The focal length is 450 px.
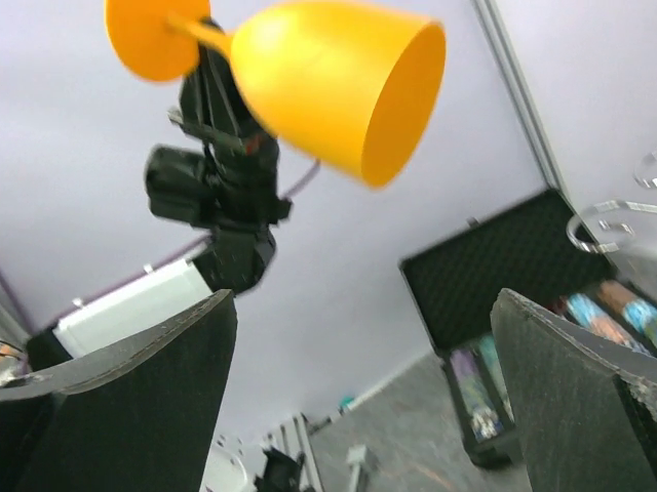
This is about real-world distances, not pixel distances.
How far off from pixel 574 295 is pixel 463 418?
27.9 cm

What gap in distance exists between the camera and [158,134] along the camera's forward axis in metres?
0.780

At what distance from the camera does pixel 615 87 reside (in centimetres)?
67.8

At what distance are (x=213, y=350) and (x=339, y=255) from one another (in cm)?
75.6

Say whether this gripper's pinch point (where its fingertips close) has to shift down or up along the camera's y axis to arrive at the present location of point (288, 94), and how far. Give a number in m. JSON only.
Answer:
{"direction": "up", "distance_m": 0.084}

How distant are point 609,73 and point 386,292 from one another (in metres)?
0.557

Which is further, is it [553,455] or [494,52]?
[494,52]

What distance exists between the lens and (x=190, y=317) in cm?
11.8

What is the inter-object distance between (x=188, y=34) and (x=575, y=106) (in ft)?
2.452

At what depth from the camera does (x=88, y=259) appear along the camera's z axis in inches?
31.35

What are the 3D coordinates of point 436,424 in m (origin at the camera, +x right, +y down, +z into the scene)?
(0.173, 0.285, 0.690)

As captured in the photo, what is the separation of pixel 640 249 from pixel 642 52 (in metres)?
0.373

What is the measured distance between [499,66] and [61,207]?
0.847 meters

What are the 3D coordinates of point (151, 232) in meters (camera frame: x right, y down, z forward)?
(-0.307, -0.024, 0.807)

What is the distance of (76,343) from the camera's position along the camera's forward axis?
48.5 centimetres

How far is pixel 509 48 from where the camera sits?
33.23 inches

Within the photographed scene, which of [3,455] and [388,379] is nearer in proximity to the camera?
[3,455]

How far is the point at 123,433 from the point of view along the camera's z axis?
0.273 feet

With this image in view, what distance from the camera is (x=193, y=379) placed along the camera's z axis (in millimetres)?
115

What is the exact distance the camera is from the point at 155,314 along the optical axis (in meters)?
0.469

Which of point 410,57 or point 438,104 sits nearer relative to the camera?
point 410,57

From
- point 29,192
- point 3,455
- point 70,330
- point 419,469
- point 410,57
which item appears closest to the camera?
point 3,455

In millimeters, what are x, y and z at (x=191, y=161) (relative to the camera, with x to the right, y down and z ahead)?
(-127, -79, 428)

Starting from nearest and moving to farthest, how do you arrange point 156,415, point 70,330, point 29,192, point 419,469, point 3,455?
1. point 3,455
2. point 156,415
3. point 70,330
4. point 419,469
5. point 29,192

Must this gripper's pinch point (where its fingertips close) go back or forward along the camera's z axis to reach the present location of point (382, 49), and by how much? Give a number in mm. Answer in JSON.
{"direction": "forward", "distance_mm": 31}

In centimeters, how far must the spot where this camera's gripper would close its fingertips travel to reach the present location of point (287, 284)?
73.1

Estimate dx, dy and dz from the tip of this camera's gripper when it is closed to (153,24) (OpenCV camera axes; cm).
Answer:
(-11.1, -14.4, 11.3)
